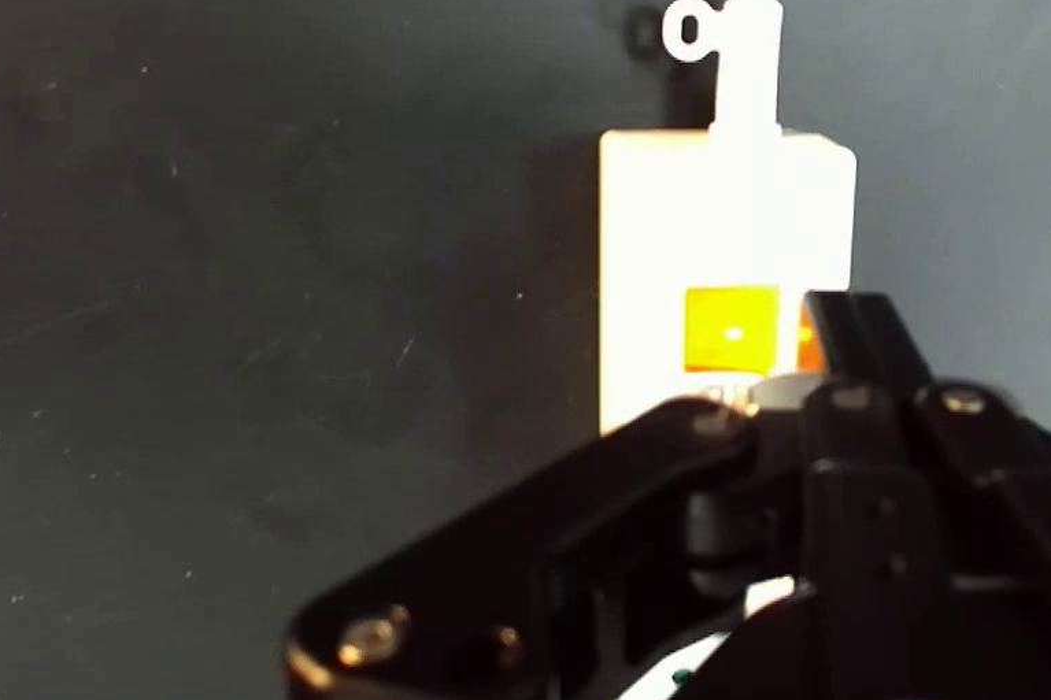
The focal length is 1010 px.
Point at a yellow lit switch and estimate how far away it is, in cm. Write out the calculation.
Pixel: (732, 329)
Endpoints: (684, 328), (777, 330)
Span in the image = √((777 - 684)² + (330 - 328)²) = 93 px
Physical span ≈ 1.9 cm
Distance from the camera = focal length · physical span / span in the image = 1010 · 1.9 / 93 = 20.6 cm
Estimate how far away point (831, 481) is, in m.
0.102
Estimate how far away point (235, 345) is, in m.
0.235
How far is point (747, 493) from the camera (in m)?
0.121
